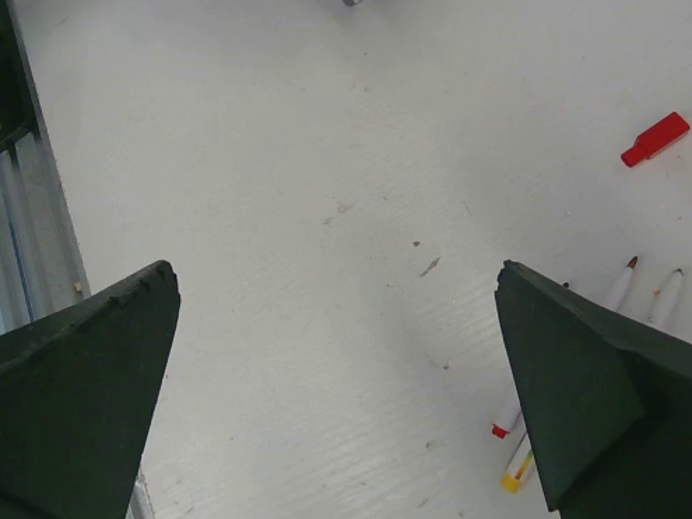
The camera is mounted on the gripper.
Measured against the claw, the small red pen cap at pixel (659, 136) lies right.
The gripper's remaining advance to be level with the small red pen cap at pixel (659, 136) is thirteen centimetres.
